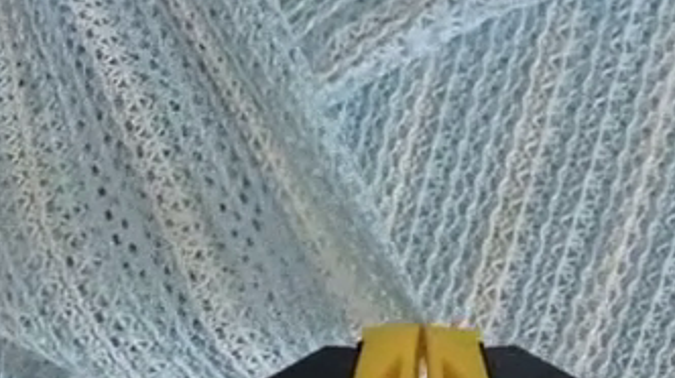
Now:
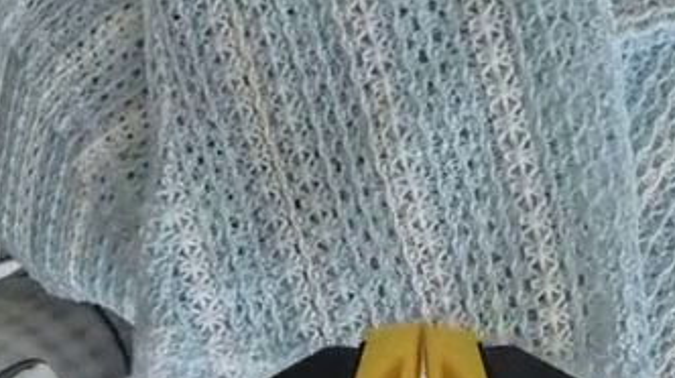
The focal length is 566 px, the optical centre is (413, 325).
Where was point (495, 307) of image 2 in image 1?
[286, 348]
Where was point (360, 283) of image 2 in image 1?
[167, 353]
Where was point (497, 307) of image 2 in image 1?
[287, 347]
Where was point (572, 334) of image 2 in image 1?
hidden
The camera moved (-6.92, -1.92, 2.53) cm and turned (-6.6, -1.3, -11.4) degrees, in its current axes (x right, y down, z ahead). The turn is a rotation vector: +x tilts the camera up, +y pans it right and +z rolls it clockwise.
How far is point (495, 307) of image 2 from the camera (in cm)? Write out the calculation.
Match in image 1: (286, 348)
Lens distortion: small
Without the rotation = (286, 348) rotated by (6.6, 1.3, 11.4) degrees = (303, 259)
Disparity in x = 303 - 495 = -192 px
Pixels from centre = 303 - 413 = -110 px
Depth = (focal length * move right - pixels from centre * move ahead) / disparity = (566 * (-6.92) - (-110) * 2.53) / (-192) = (-3916.72 - (-278.3)) / (-192) = -3638.42 / (-192) = 19.0 cm
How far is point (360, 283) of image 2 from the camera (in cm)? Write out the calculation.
Match in image 1: (167, 353)
Lens distortion: too large to triangulate
Depth ~ 19.1 cm
